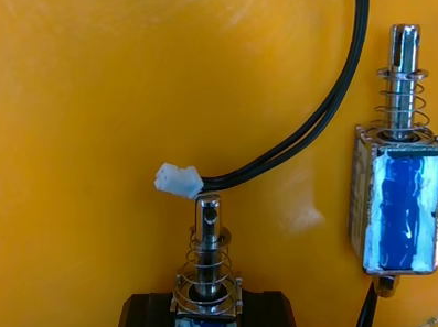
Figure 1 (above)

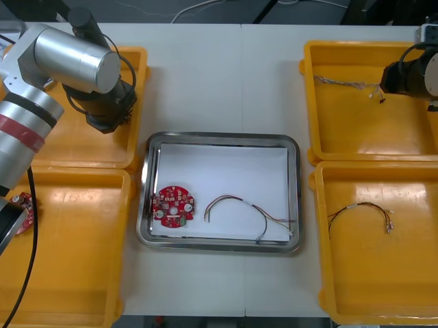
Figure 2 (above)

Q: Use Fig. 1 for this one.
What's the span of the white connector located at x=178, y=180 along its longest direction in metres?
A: 0.011m
